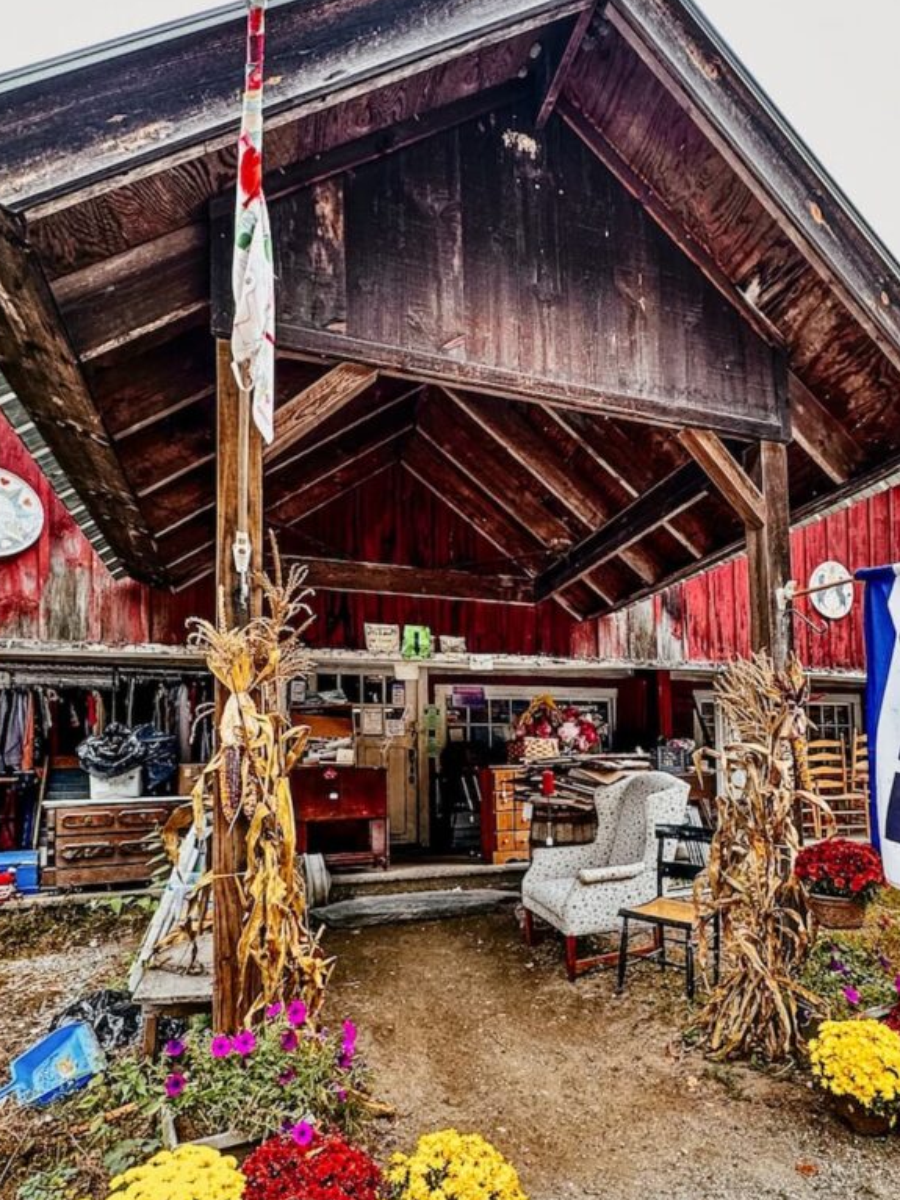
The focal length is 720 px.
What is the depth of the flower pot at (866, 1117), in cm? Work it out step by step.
Edges: (833, 1109), (893, 1130)
Real span ≈ 24.5 cm
Span in the image = √((893 - 833)² + (1130 - 1109)²) = 64 px
Distance from the camera = focal length × real span / span in the image = 720 × 24.5 / 64 = 275.6 cm
